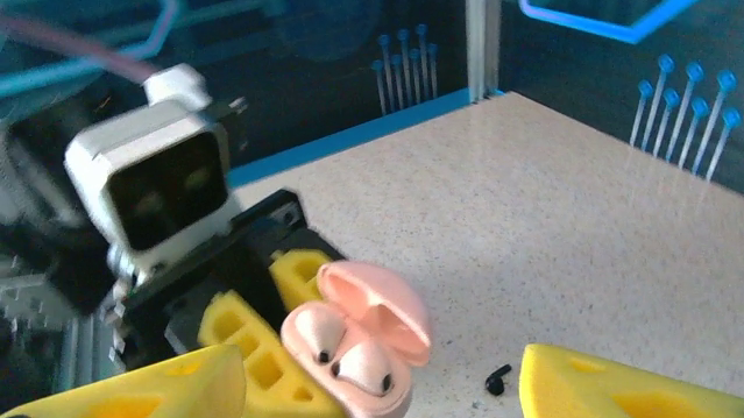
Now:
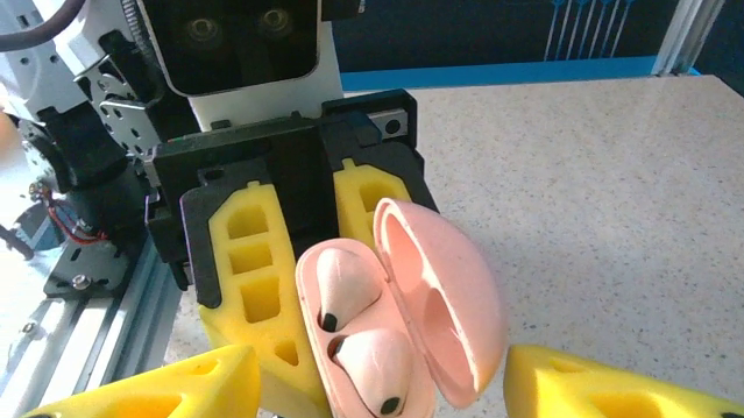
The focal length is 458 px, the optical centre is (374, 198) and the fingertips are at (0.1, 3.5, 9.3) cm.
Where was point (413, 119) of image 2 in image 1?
[300, 205]
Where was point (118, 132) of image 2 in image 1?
[12, 311]
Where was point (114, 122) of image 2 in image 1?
[8, 304]
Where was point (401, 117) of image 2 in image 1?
[291, 208]
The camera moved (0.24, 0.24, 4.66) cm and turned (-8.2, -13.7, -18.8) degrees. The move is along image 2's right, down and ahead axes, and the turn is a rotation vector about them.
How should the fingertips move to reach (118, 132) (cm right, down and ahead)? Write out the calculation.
Match in image 1: (12, 311)
Lens distortion: small
With the camera's turn undone = (12, 311) rotated by (8.2, 13.7, 18.8) degrees = (160, 146)
Shift in x = 160 - 118 = 42 px
Pixels from centre = 160 - 374 = -214 px
Depth = (focal length * move right - pixels from centre * move ahead) / shift = (458 * 0.24 - (-214) * 4.66) / 42 = (109.92 - (-997.24)) / 42 = 1107.16 / 42 = 26.4 cm
Right of the camera = (x - centre x) * depth / focal length = (118 - 374) * 26.4 / 458 = -14.8 cm
Down from the camera = (y - centre y) * depth / focal length = (132 - 198) * 26.4 / 458 = -3.8 cm
From the fingertips = (right, down, depth) - fingertips = (-14.8, -3.8, 26.4) - (0.1, 3.5, 9.3) = (-14.9, -7.3, 17.1) cm
Between the fingers? no
